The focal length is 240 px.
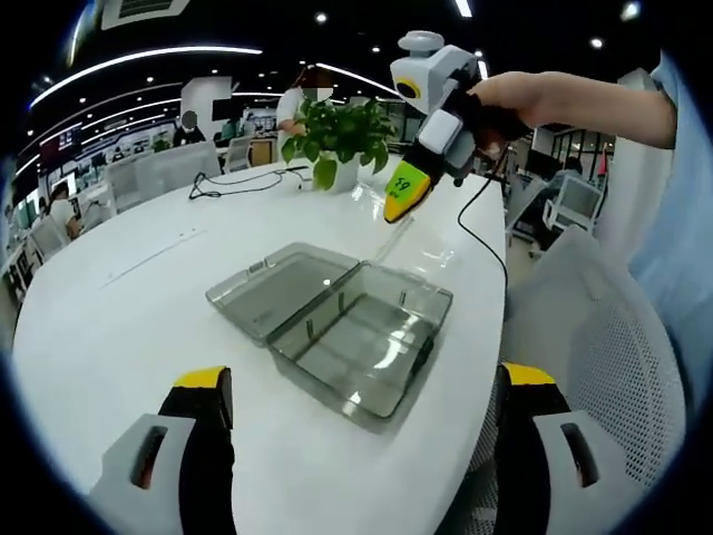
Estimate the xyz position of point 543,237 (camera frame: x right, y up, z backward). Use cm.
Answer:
(217.8, 33.5, -220.4)

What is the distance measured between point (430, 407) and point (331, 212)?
461 mm

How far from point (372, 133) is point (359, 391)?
2.074 feet

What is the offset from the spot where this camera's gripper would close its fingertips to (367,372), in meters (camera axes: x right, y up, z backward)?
(0.001, -0.041, -0.087)

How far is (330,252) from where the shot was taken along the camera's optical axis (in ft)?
1.03

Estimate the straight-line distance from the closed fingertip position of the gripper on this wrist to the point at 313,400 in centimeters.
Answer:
9.3

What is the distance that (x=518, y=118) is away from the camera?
14.7 centimetres

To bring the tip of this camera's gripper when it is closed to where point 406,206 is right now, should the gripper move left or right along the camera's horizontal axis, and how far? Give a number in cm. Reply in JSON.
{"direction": "right", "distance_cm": 3.0}

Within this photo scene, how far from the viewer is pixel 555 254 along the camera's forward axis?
250mm

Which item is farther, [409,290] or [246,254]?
[246,254]

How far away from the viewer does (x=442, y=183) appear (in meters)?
0.98

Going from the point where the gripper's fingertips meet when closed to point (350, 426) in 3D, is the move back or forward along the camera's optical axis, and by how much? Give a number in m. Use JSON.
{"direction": "forward", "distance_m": 0.041}

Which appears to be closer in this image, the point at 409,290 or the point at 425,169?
the point at 425,169

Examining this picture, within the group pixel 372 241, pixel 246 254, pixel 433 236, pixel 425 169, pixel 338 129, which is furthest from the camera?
pixel 338 129

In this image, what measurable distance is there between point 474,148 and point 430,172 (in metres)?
0.04

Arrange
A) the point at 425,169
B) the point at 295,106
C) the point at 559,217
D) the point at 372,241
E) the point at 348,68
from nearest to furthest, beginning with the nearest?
the point at 425,169
the point at 372,241
the point at 295,106
the point at 559,217
the point at 348,68

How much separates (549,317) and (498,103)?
241 mm

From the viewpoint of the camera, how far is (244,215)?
0.49m

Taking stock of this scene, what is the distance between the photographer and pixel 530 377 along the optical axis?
77 mm

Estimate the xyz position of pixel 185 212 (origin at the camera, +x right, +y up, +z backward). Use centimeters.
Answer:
(-50.3, 15.2, -51.6)

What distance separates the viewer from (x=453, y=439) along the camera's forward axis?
5.72 inches

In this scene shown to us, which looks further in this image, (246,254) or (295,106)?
(295,106)

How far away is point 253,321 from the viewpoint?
0.21m

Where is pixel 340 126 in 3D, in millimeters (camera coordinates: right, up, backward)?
(-61, 386, -568)

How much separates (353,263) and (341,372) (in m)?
0.14

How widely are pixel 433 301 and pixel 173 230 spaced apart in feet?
1.87

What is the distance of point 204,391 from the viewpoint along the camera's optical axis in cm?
6.5
